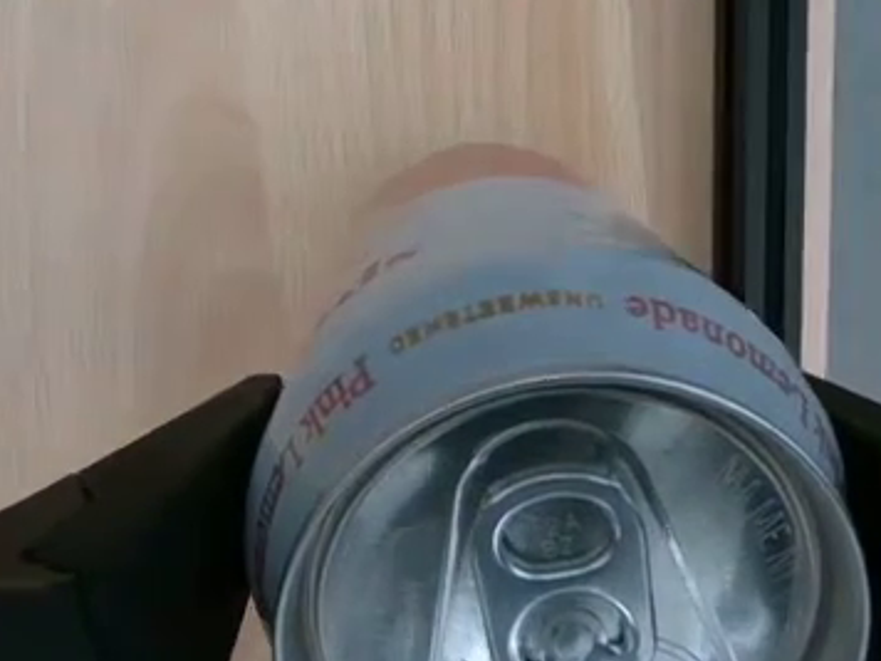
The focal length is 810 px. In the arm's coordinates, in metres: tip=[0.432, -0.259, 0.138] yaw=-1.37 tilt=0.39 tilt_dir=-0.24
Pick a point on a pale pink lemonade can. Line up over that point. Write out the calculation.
Pale pink lemonade can: at (540, 533)
Spot straight below the gripper: (541, 402)
Gap right in the image: about -0.008 m
Gap up in the image: about -0.008 m
Image right, in the arm's axes = (cos(yaw), sin(yaw)) = (cos(-1.37), sin(-1.37)) = (0.199, -0.980)
Image up, in the arm's axes = (-sin(yaw), cos(yaw)) = (0.980, 0.199)
Move = gap right * image right + gap up * image up = -0.008 * (0.199, -0.980) + (-0.008) * (0.980, 0.199) = (-0.009, 0.006) m
Target = tip + move = (0.432, -0.259) + (-0.009, 0.006) = (0.423, -0.253) m
Length of the move = sqrt((-0.009)^2 + 0.006^2) = 0.011 m
Lined up already (within 0.02 m)? 0.011 < 0.02, so yes
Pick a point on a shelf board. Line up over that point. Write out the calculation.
Shelf board: at (48, 110)
Spot straight below the gripper: (541, 402)
Gap right in the image: about -0.088 m
Gap up in the image: about 0.052 m
Image right, in the arm's axes = (cos(yaw), sin(yaw)) = (cos(-1.37), sin(-1.37)) = (0.199, -0.980)
Image up, in the arm's axes = (-sin(yaw), cos(yaw)) = (0.980, 0.199)
Move = gap right * image right + gap up * image up = -0.088 * (0.199, -0.980) + 0.052 * (0.980, 0.199) = (0.033, 0.097) m
Target = tip + move = (0.432, -0.259) + (0.033, 0.097) = (0.465, -0.162) m
Length of the move = sqrt(0.033^2 + 0.097^2) = 0.102 m
Lined up already (within 0.02 m)? 0.102 >= 0.02, so no
